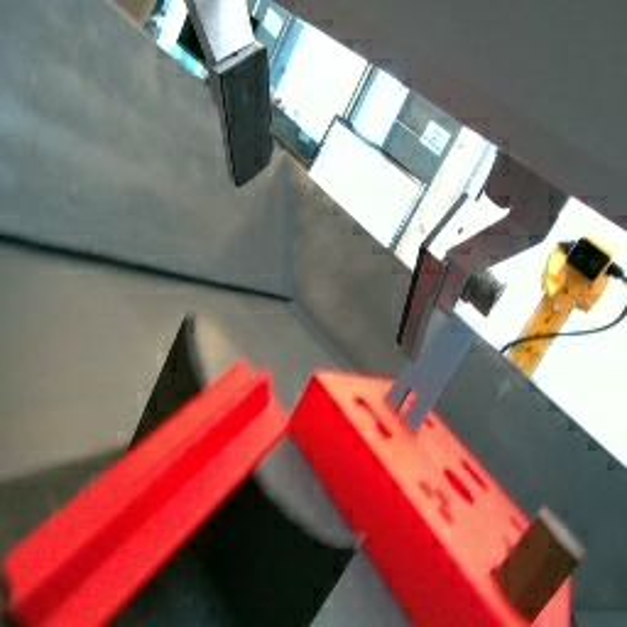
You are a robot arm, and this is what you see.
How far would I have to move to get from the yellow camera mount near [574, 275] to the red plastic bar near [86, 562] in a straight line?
62.8cm
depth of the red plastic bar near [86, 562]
12.3cm
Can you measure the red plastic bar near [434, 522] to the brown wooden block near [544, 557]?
7.0cm
